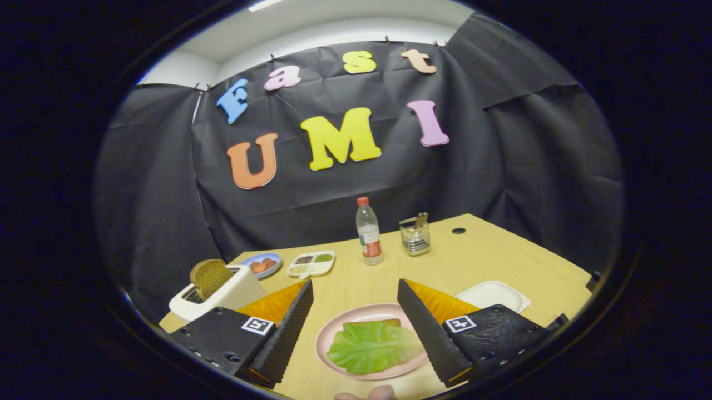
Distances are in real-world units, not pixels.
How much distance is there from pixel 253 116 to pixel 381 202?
35.83 inches

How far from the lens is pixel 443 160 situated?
86.0 centimetres

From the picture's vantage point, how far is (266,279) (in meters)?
0.489

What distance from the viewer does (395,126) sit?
82.8cm

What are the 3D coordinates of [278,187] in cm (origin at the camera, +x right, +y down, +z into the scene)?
(-41.1, -8.7, 82.7)

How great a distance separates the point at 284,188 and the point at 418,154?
2.291 ft

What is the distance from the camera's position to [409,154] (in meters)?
0.843

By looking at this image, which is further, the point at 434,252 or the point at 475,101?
the point at 475,101

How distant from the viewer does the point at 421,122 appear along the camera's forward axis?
32.10 inches

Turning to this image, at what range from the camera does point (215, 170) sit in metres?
0.741

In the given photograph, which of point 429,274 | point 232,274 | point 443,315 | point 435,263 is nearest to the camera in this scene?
point 443,315

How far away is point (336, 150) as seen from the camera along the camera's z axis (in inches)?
32.79

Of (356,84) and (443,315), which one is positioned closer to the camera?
(443,315)

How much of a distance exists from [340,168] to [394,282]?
637 millimetres

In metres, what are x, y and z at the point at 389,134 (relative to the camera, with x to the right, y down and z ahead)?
(0.143, -0.392, 0.835)

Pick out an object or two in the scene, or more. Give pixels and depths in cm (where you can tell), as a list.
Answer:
- pink plate [328,336]
- white tray [495,294]: 22.9 cm
- toaster [222,294]
- greens [374,347]
- brown bread slice [210,276]

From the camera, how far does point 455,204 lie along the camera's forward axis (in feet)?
2.931

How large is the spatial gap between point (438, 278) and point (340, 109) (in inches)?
36.22
